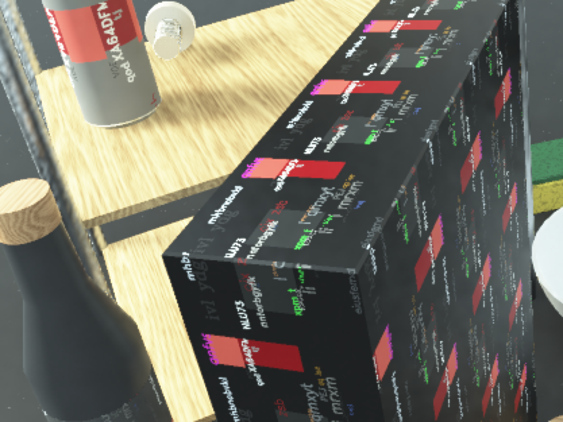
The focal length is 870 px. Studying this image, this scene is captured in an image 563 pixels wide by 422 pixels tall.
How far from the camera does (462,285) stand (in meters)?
0.29

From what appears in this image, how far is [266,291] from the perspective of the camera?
21.7 centimetres

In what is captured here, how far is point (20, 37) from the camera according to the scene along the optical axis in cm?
68.9

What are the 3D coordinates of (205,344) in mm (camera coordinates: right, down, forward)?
(-20, 36, 238)

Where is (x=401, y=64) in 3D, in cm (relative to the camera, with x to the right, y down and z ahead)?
(4.1, -5.0, 29.6)

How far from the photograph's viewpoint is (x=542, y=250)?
592 mm

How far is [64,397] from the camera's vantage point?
43.8cm

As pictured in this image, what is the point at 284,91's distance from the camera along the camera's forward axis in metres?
0.59

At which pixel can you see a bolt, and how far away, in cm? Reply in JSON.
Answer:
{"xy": [169, 28], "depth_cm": 65.7}

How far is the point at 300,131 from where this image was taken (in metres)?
0.27

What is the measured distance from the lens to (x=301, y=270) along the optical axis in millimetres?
208
